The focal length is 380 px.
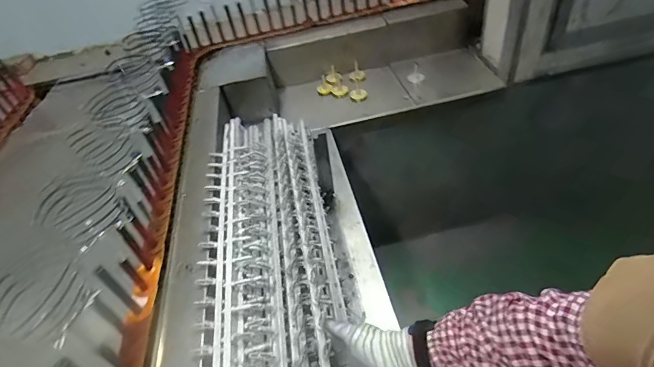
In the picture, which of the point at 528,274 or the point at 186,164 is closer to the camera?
the point at 186,164

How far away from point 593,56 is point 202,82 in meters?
1.45

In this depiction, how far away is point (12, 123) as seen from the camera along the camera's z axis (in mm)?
1317

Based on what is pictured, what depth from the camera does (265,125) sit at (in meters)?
1.17

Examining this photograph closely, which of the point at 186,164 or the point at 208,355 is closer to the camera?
the point at 208,355

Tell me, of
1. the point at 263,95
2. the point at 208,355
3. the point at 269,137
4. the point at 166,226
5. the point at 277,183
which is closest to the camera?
the point at 208,355

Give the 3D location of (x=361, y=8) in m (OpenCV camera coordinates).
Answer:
(0.140, -0.710, 1.538)

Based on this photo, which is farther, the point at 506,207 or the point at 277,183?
the point at 506,207

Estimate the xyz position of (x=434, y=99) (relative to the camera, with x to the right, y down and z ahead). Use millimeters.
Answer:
(404, -318, 1443)

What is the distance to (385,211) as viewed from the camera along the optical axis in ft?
5.48

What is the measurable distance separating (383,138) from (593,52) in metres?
0.83

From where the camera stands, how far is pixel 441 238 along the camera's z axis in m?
1.50

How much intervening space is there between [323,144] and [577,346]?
27.85 inches

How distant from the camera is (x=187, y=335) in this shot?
0.67m

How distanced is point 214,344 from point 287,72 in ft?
3.77

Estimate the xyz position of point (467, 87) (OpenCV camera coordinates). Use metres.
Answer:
(0.539, -0.370, 1.465)

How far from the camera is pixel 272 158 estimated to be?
1023 millimetres

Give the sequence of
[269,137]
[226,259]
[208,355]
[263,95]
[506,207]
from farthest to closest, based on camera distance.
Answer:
[506,207] > [263,95] > [269,137] > [226,259] > [208,355]

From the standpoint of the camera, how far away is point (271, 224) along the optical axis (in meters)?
0.86

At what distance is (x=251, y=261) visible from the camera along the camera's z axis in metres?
0.78

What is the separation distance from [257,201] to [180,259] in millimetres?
216

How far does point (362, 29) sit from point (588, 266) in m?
1.29

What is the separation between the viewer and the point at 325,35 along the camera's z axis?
1.48m
